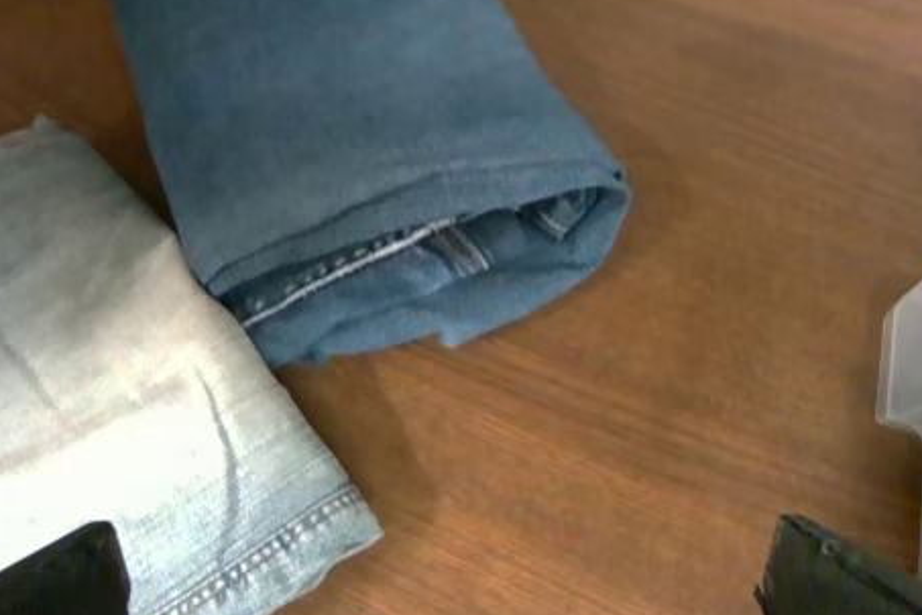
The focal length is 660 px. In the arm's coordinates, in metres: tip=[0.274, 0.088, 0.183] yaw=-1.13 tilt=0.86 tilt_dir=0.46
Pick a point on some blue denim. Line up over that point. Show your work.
Blue denim: pixel (397, 190)
Spot straight below the gripper: (454, 585)
Offset right in the image ≈ -0.024 m
Offset up in the image ≈ 0.149 m
Image right, in the arm's axes = (cos(yaw), sin(yaw)) = (cos(-1.13), sin(-1.13)) = (0.427, -0.904)
Image up, in the arm's axes = (-sin(yaw), cos(yaw)) = (0.904, 0.427)
Move = offset right × image right + offset up × image up = -0.024 × (0.427, -0.904) + 0.149 × (0.904, 0.427) = (0.124, 0.085) m
Target = tip + move = (0.274, 0.088) + (0.124, 0.085) = (0.398, 0.173) m
Distance to move = √(0.124² + 0.085²) = 0.150 m
Lined up to begin with (within 0.02 m)? 0.150 ≥ 0.02, so no
